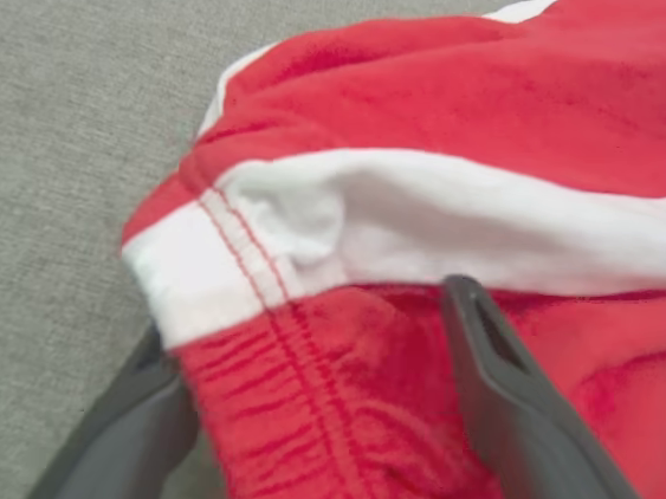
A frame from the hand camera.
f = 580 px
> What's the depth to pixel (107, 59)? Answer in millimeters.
~175 mm.
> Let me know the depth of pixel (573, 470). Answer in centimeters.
~6.6 cm.
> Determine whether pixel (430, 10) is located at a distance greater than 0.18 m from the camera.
Yes.
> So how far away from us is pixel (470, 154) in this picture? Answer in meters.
~0.139 m.
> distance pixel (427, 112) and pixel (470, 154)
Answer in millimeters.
~14 mm.
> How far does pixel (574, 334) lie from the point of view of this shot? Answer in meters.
~0.128 m.
